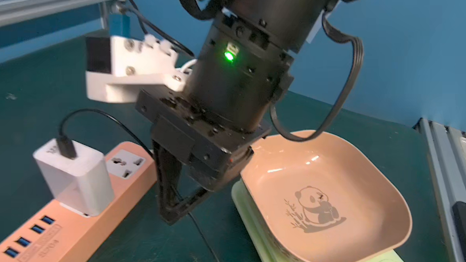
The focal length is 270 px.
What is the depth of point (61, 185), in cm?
21.4
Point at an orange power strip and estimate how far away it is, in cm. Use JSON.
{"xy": [36, 260], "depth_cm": 19.5}
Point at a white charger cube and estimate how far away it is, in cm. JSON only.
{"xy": [76, 178], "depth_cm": 20.0}
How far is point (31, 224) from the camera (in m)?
0.214
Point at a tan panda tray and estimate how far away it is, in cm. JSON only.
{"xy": [335, 212], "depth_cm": 26.2}
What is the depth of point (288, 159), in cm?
28.9
